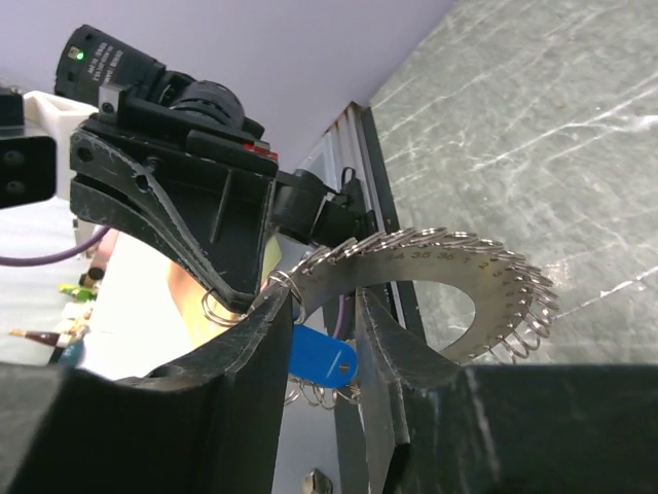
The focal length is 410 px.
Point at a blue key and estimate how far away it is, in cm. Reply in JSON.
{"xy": [323, 360], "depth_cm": 17.9}
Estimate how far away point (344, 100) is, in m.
0.750
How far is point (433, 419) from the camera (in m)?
0.045
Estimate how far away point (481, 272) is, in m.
0.165
